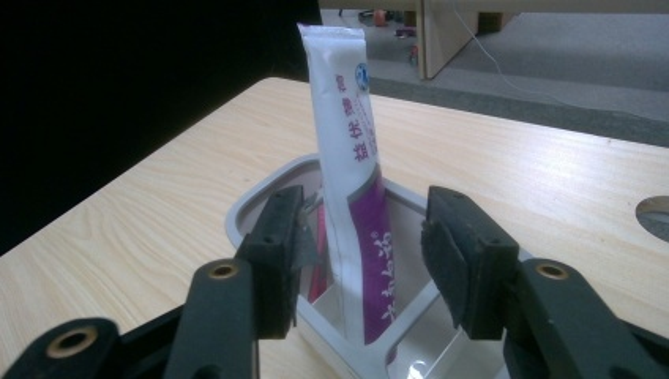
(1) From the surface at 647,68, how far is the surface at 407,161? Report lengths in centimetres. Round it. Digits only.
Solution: 162
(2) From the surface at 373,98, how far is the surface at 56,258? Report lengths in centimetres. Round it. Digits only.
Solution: 41
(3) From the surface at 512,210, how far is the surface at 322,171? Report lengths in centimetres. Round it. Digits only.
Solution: 20
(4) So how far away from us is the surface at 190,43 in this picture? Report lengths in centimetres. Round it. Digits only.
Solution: 83
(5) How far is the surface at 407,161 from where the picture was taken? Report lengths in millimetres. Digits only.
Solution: 356
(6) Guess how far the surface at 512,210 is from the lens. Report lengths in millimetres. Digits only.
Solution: 285
